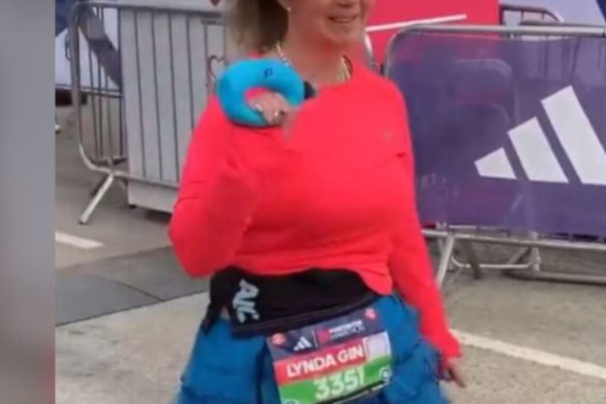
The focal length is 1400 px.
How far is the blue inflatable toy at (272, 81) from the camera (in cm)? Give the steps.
Edges: (215, 92), (306, 92)
True size ≈ 15.8 cm
Apparent size = 306 - 215 = 91 px
Distance from the camera = focal length · true size / apparent size = 1400 · 15.8 / 91 = 243.1 cm
